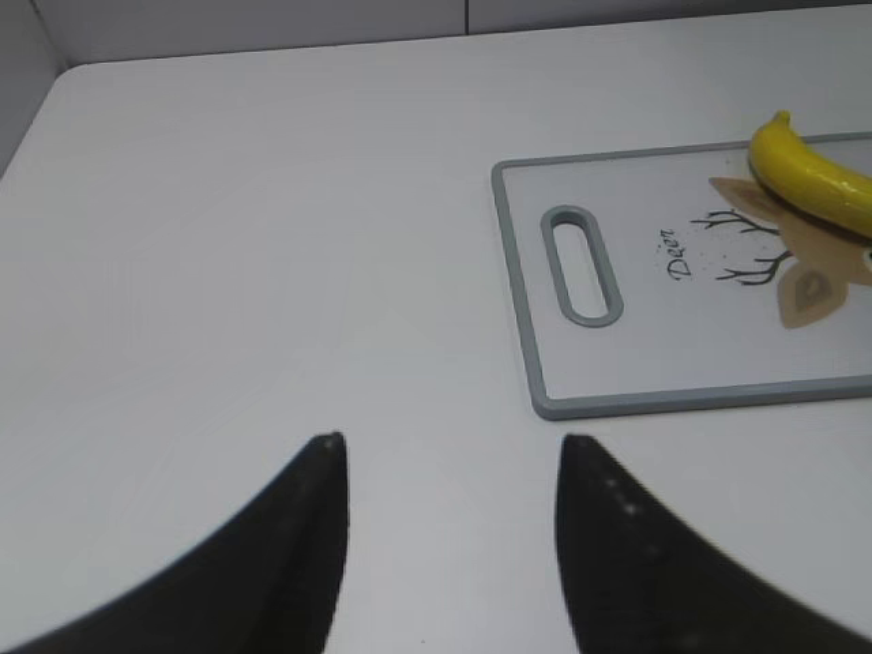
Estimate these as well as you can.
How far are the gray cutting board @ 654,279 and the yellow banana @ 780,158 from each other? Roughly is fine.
Looks like 5 inches.
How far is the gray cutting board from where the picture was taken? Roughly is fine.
The gray cutting board sits about 17 inches away.
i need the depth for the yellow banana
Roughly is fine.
Close to 18 inches.
